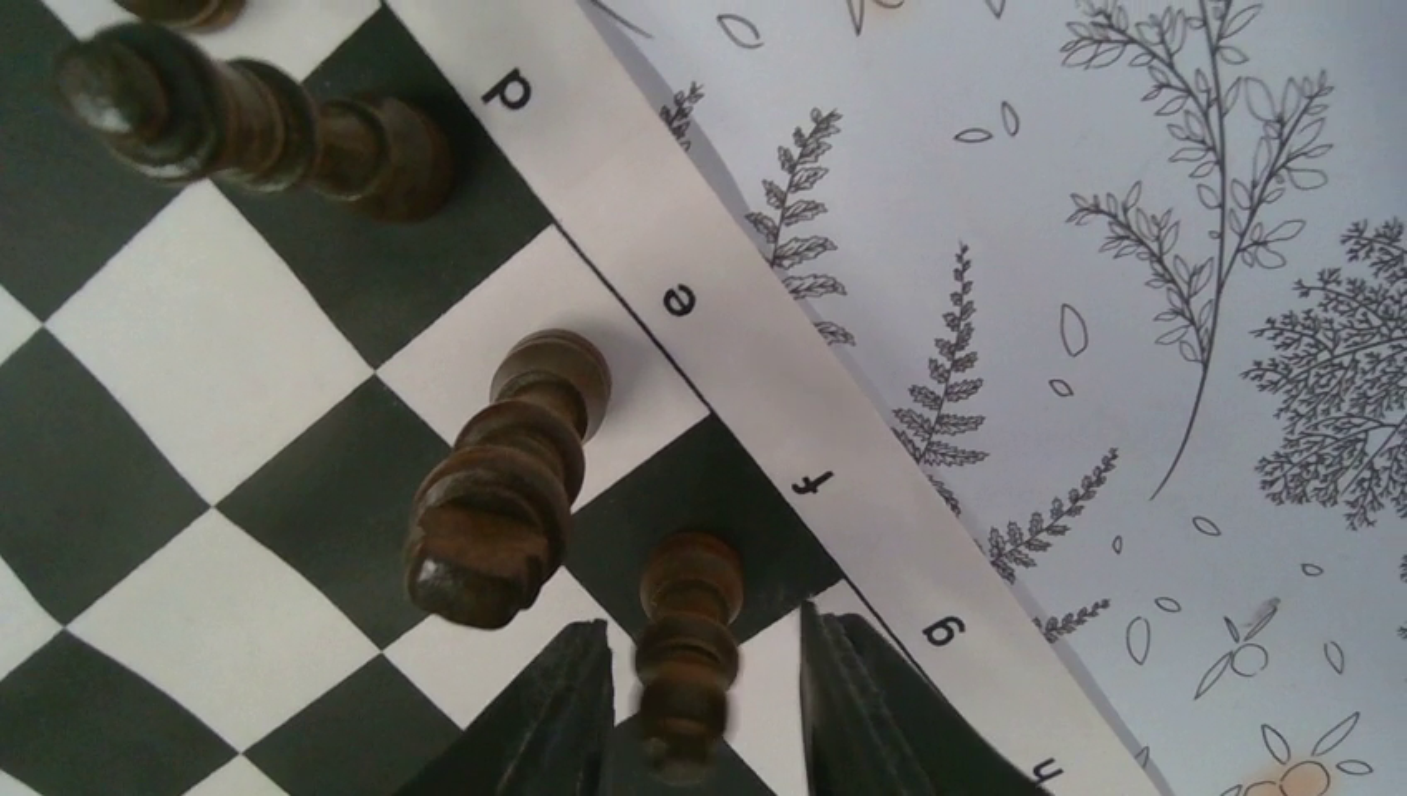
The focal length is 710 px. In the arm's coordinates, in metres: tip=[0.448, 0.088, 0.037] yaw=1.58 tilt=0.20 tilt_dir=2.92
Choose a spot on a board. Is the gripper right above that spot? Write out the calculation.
Board: pixel (256, 340)
Spot straight below the gripper: (721, 657)
Gap right in the picture ≈ -0.070 m
Gap up in the picture ≈ 0.040 m
Picture right, in the arm's axes = (cos(yaw), sin(yaw)) = (cos(1.58), sin(1.58)) = (-0.009, 1.000)
Picture up, in the arm's axes = (-sin(yaw), cos(yaw)) = (-1.000, -0.009)
Move = gap right × picture right + gap up × picture up = -0.070 × (-0.009, 1.000) + 0.040 × (-1.000, -0.009) = (-0.039, -0.070) m
New position = tip + move = (0.448, 0.088) + (-0.039, -0.070) = (0.409, 0.018) m
Length of the move = √((-0.039)² + (-0.070)²) = 0.080 m
Lined up (within 0.02 m)? 0.080 ≥ 0.02, so no
